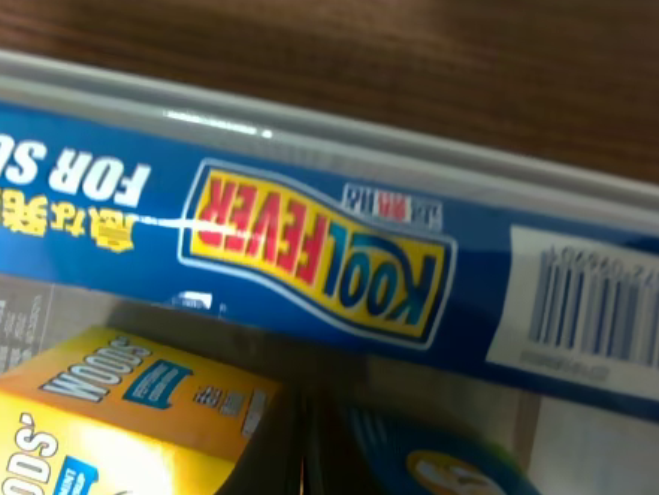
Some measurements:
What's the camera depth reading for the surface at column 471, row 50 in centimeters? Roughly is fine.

Seen from the camera, the surface at column 471, row 50 lies at a depth of 17 cm.

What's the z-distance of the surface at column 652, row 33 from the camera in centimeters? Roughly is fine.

The depth at the surface at column 652, row 33 is 18 cm.

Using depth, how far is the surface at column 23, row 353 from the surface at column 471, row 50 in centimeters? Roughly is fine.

The segment joining the surface at column 23, row 353 and the surface at column 471, row 50 has a length of 19 cm.

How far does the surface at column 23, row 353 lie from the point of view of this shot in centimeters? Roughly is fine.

The picture puts the surface at column 23, row 353 at a depth of 16 cm.

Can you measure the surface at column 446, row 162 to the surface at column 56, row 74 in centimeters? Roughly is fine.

Going straight from the surface at column 446, row 162 to the surface at column 56, row 74 covers 14 cm.

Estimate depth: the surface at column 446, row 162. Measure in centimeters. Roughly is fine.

The z-distance from the camera to the surface at column 446, row 162 is 17 cm.

